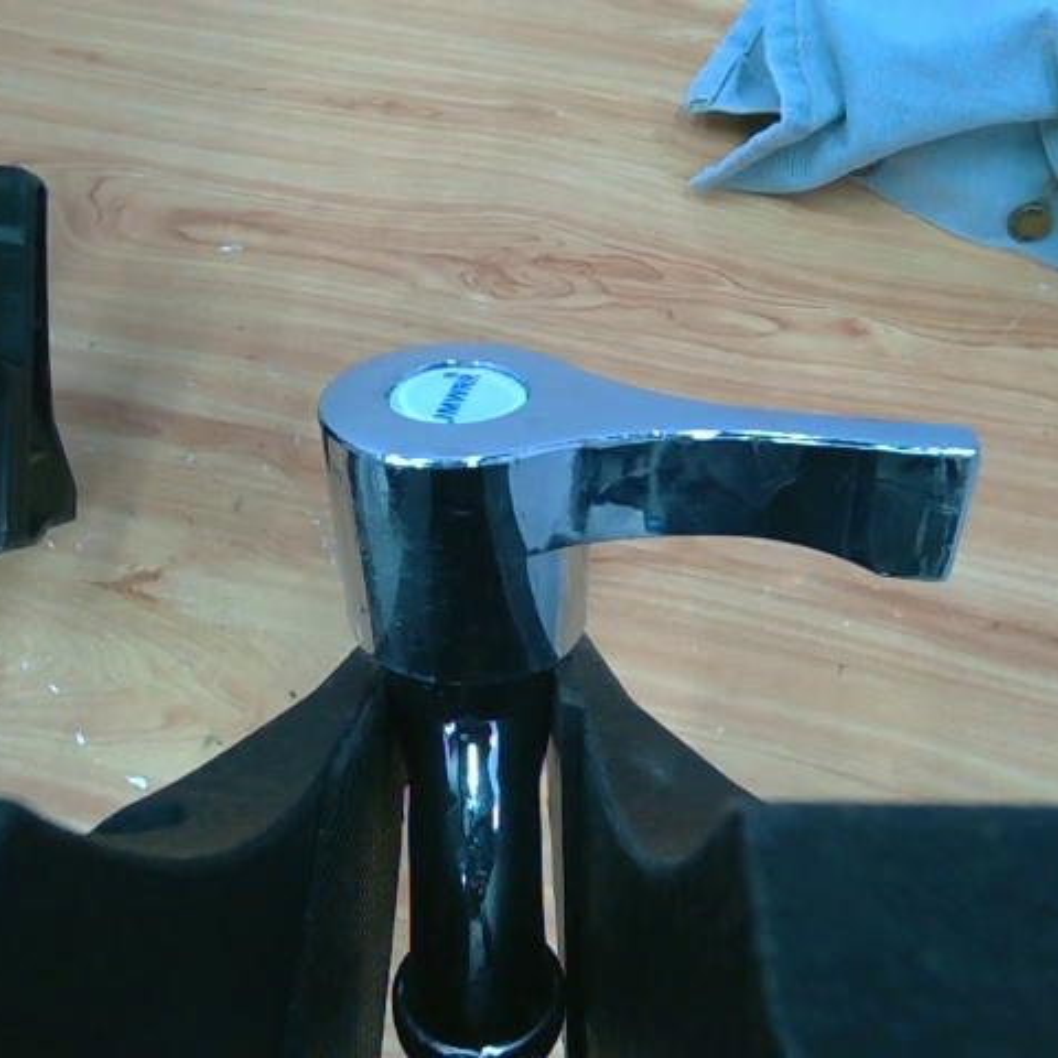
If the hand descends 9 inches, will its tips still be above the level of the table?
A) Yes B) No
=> B
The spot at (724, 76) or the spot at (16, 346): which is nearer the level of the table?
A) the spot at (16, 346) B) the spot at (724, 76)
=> B
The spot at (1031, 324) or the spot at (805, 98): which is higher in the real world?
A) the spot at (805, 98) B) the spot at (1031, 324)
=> A
